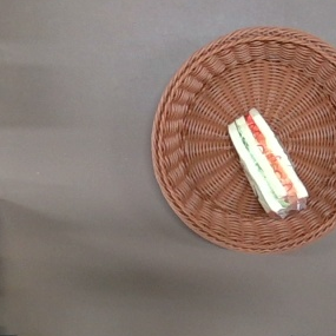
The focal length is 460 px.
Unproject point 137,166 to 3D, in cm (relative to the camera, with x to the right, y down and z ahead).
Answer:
(-4.3, -0.1, 66.6)

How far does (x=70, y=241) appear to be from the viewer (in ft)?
2.258

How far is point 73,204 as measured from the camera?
0.681 metres

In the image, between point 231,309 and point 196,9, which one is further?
point 231,309

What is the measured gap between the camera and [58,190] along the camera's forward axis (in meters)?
0.680

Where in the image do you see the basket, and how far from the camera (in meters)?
[202,184], 0.650 meters

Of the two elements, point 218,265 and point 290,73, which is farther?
point 218,265

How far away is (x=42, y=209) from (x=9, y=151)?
0.317ft

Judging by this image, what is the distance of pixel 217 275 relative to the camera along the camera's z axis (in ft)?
2.219

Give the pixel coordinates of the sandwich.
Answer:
(267, 163)

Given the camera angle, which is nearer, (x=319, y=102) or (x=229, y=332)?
(x=319, y=102)

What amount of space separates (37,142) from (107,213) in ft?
0.475

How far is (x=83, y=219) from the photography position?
0.682 m

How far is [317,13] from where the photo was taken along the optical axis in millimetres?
619

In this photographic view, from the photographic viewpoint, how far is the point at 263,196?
0.544 m

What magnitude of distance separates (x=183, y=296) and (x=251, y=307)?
4.15 inches

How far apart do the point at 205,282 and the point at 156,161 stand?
20.6 centimetres

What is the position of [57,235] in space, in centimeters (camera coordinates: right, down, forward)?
(-16.5, 10.1, 68.8)

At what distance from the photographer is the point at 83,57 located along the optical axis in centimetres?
65.3
